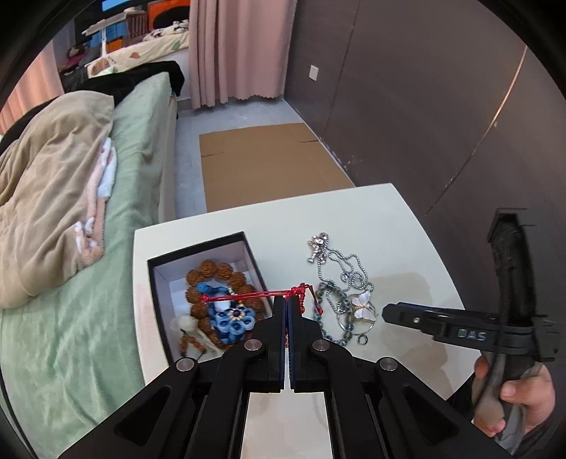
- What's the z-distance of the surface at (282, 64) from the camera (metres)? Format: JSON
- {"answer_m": 1.128}
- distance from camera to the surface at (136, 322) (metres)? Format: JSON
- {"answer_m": 0.200}
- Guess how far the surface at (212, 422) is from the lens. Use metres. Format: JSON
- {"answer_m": 0.041}
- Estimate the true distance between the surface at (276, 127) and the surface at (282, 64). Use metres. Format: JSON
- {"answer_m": 0.540}
